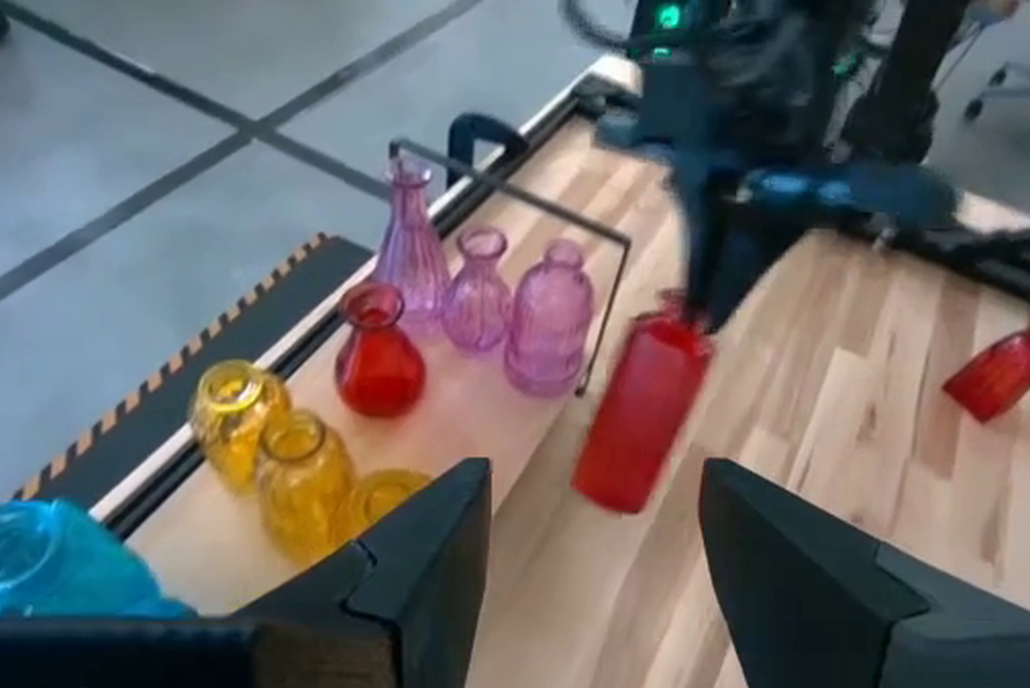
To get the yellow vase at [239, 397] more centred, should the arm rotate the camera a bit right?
no

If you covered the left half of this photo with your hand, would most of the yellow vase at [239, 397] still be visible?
no

